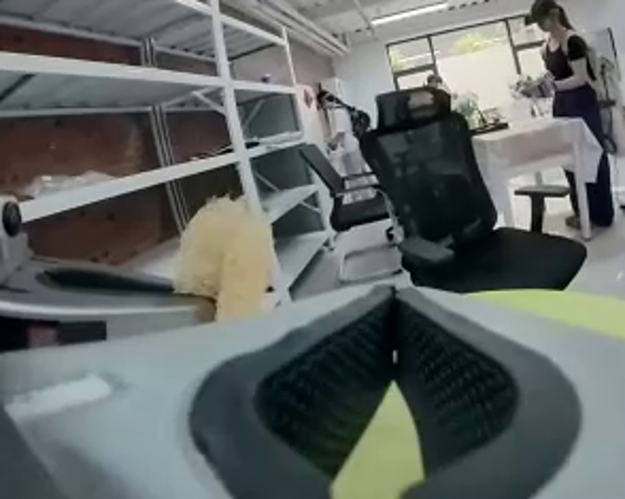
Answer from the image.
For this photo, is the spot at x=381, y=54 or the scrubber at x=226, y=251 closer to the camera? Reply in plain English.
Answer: Comparing the spot at x=381, y=54 with the scrubber at x=226, y=251, the nearer to the camera is the scrubber at x=226, y=251.
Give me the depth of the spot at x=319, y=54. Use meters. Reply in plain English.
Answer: Along the camera's viewing axis, the spot at x=319, y=54 is 4.53 metres out.
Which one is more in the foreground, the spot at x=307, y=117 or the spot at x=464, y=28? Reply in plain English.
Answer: The spot at x=307, y=117 and the spot at x=464, y=28 differ in depth, and the closer of them is the spot at x=307, y=117.
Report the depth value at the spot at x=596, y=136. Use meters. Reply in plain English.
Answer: The distance between the lens and the spot at x=596, y=136 is 1.36 metres.
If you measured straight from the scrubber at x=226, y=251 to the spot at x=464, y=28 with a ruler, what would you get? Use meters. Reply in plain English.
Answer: From the scrubber at x=226, y=251 to the spot at x=464, y=28 it is 5.43 metres.
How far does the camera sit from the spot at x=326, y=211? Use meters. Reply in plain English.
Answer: The image puts the spot at x=326, y=211 at a depth of 2.86 metres.
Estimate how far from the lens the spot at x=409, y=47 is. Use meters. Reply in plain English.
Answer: The estimated depth of the spot at x=409, y=47 from the camera is 4.11 metres.
